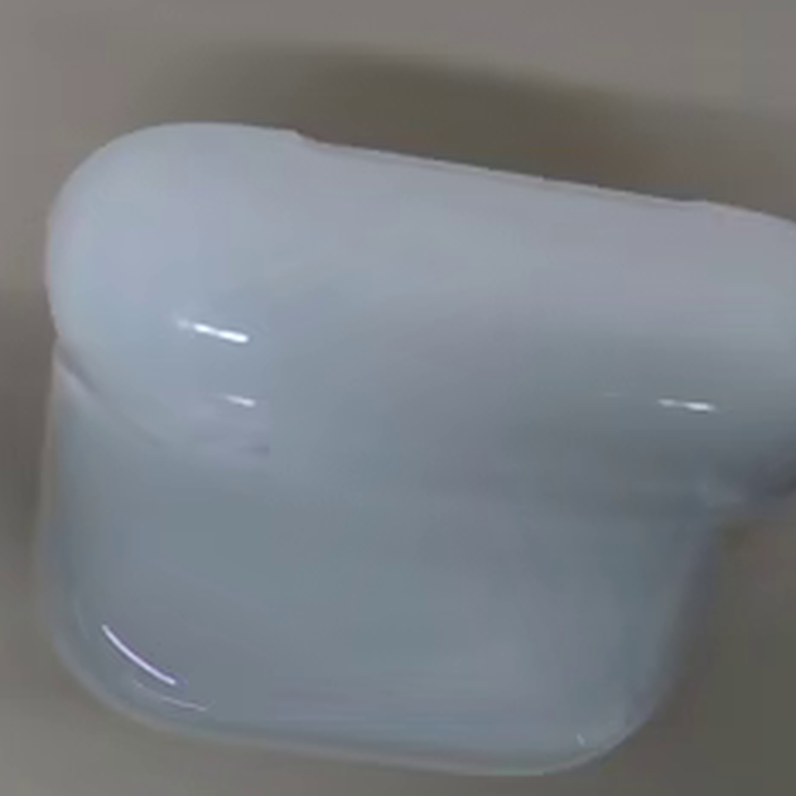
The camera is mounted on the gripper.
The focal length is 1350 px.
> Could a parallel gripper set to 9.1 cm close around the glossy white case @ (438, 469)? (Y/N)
Y.
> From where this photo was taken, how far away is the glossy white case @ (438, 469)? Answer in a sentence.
The glossy white case @ (438, 469) is at a depth of 3.4 in.
